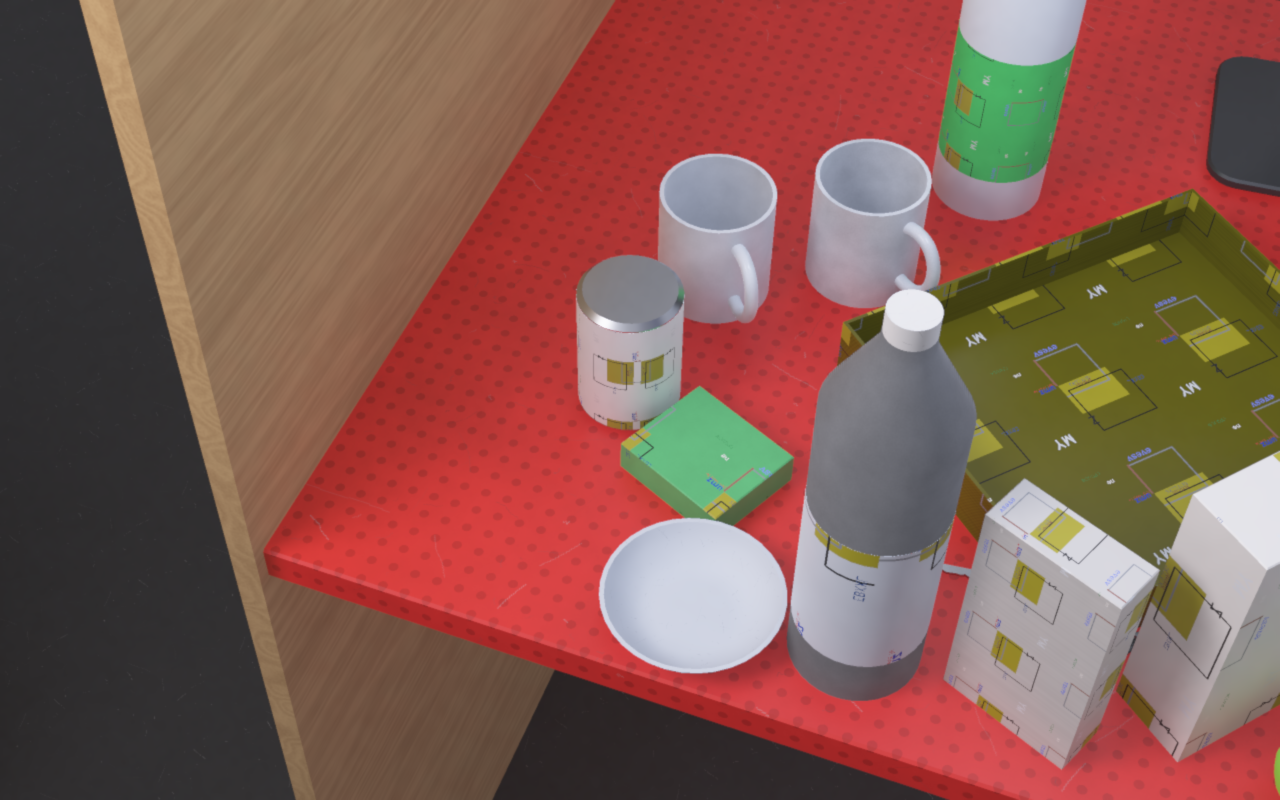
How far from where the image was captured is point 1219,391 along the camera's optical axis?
131.1 centimetres

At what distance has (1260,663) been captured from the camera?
1.061m

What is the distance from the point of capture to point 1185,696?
1074mm

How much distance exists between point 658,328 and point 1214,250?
0.475m

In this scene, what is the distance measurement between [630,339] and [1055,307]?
0.361 metres

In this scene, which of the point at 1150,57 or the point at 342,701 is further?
the point at 1150,57

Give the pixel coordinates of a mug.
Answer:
(718, 256)

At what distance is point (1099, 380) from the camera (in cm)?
131.7

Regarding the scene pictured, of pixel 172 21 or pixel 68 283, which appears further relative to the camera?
pixel 68 283

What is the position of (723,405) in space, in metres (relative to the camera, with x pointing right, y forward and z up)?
(0.059, 1.266, -0.004)

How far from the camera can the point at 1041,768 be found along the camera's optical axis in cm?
110.7

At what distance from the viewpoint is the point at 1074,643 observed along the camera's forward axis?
40.32 inches

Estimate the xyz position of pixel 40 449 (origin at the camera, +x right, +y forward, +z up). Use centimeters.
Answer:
(-77.9, 232.8, -6.4)

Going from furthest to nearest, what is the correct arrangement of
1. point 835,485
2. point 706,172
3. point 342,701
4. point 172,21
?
point 342,701
point 706,172
point 835,485
point 172,21

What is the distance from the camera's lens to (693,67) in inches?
61.30

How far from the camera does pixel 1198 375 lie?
132.1 centimetres

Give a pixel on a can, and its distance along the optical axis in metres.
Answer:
(629, 340), 1.208 metres

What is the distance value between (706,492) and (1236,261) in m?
0.471

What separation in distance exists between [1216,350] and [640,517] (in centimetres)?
45.8
